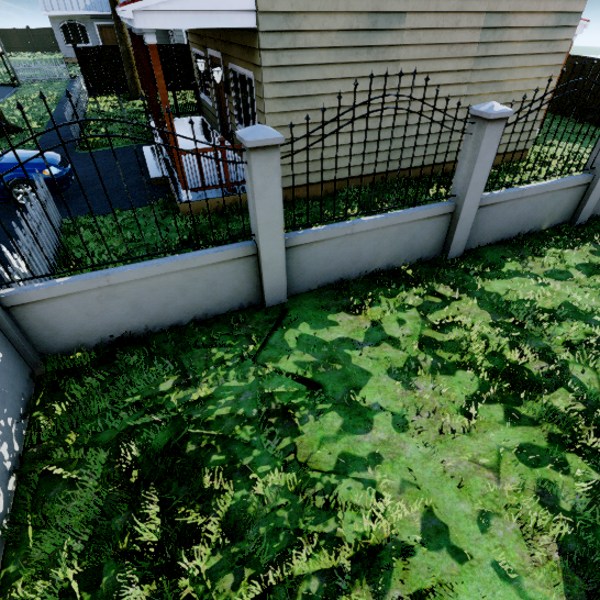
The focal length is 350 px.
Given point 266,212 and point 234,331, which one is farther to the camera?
point 234,331

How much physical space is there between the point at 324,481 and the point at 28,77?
31.6 m

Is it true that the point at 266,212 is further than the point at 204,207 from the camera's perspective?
No

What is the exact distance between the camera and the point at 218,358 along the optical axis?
453 centimetres

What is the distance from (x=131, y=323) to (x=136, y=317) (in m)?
0.13

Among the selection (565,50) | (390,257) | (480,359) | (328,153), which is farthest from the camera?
(565,50)

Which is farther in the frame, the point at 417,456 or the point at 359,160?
the point at 359,160

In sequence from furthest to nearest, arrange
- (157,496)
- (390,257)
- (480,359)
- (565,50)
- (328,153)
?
1. (565,50)
2. (328,153)
3. (390,257)
4. (480,359)
5. (157,496)

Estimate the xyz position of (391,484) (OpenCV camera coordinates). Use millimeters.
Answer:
(859, 1729, 3183)

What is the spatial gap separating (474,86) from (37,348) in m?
10.2

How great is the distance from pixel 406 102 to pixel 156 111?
615 centimetres

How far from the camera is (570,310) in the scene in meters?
4.95

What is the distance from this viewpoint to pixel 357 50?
7133mm

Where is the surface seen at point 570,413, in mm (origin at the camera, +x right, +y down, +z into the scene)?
(2957, 1247, 3703)

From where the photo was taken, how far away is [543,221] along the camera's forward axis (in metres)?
6.95

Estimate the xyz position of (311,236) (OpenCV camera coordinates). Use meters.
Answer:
(0.17, -0.88, 5.02)

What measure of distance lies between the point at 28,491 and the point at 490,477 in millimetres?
4421

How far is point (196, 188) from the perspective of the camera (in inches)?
300

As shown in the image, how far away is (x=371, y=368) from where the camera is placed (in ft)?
14.1

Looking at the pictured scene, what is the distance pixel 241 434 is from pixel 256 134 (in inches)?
127

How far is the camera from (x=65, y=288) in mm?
4121

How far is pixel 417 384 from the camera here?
410 centimetres

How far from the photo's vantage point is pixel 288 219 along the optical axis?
7.34 meters
